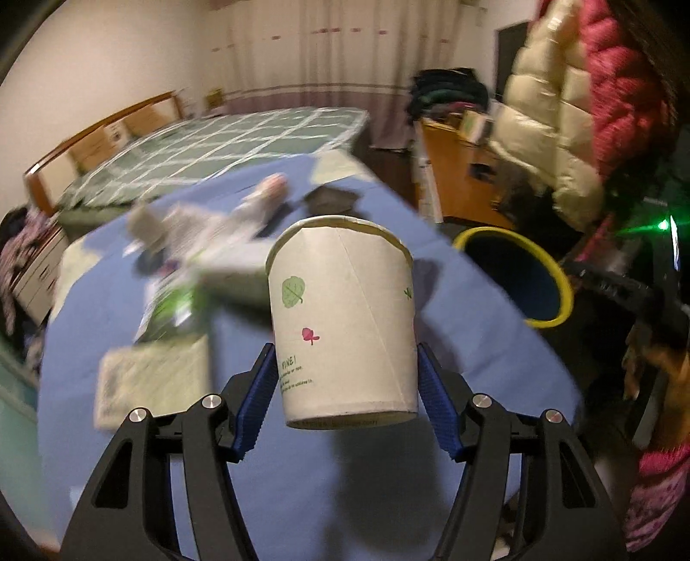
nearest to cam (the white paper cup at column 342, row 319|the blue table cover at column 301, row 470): the white paper cup
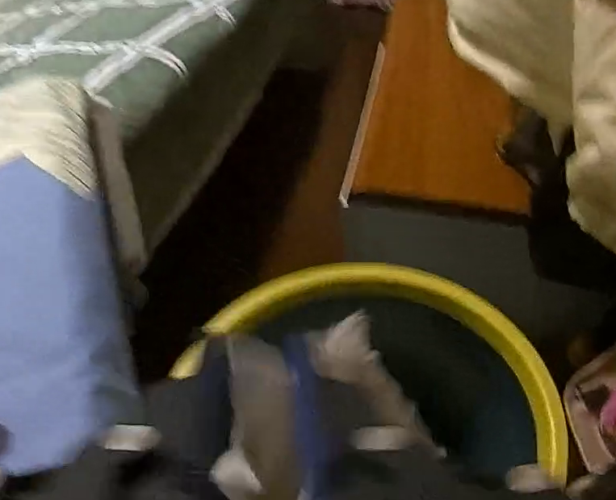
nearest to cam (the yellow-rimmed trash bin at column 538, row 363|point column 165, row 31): the yellow-rimmed trash bin at column 538, row 363
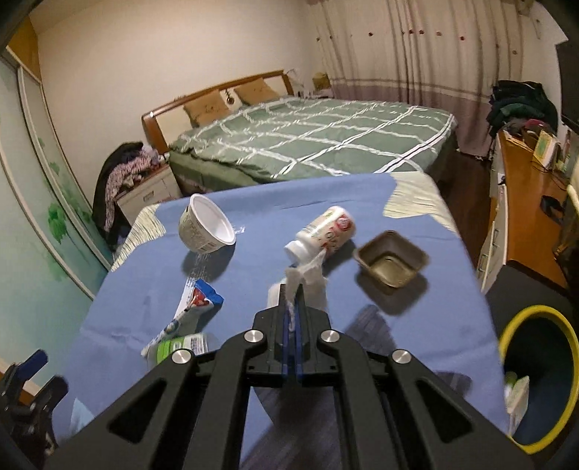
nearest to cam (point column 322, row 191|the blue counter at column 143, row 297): the blue counter at column 143, row 297
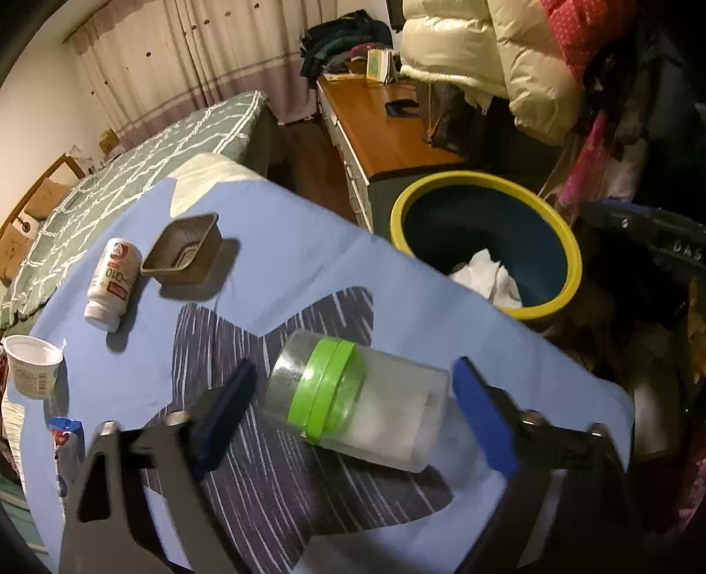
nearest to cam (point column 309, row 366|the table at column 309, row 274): point column 309, row 366
